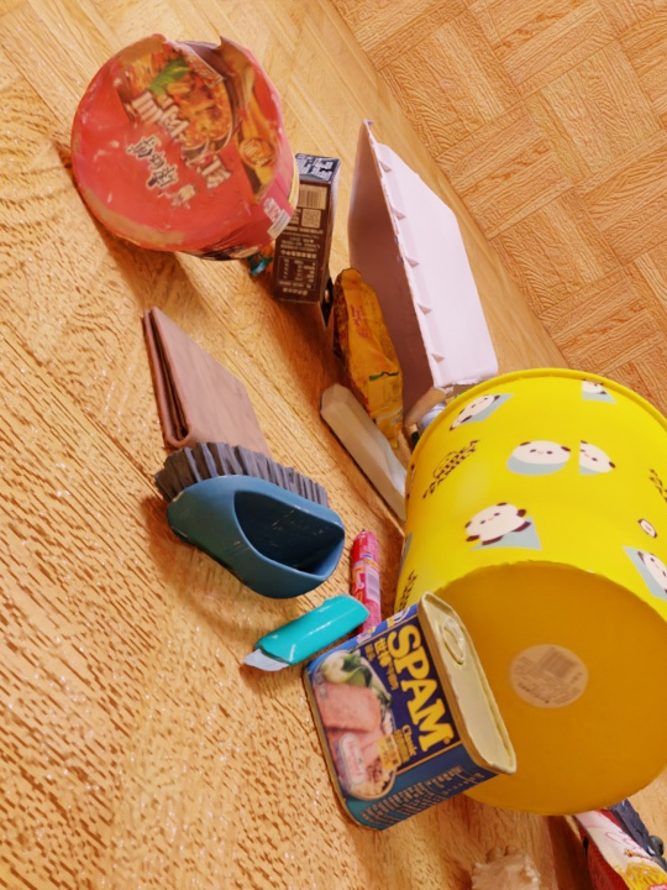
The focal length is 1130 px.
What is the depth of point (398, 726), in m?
0.580
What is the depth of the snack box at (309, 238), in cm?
97.9
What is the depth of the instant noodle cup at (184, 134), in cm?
74.4
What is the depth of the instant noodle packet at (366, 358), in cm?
97.2
